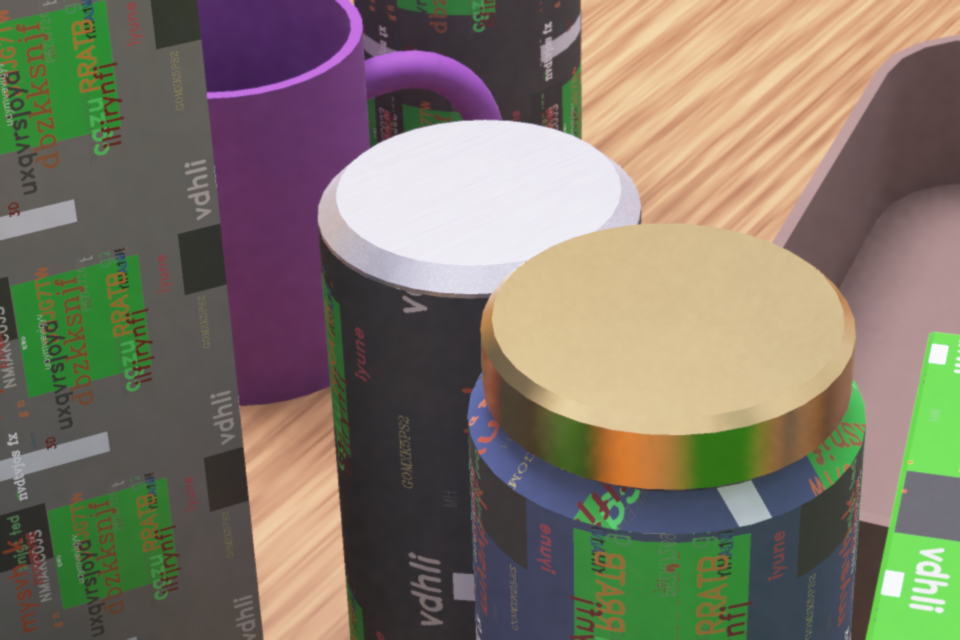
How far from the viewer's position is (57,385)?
1.442 feet

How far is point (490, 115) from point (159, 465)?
0.681ft

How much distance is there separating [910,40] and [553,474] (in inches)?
17.33

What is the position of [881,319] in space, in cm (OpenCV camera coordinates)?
(11.0, 0.0, 65.9)

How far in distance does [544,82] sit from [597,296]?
27.8cm

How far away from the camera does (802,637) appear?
1.362 ft

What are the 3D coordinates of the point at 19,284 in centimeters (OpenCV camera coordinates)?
(-8.1, -0.6, 42.5)

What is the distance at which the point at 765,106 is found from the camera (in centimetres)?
76.8

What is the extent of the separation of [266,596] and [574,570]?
18.5cm

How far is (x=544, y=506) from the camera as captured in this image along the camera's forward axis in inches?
15.71

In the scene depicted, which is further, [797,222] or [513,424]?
[797,222]

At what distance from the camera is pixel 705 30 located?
0.813 m

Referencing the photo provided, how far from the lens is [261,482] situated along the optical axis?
611 mm

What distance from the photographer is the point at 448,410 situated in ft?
1.576

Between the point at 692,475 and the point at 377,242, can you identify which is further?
the point at 377,242

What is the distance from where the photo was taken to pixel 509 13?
0.668 meters

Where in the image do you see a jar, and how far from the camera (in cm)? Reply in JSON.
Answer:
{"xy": [665, 443], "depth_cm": 38.6}

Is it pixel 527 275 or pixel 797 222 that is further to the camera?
pixel 797 222
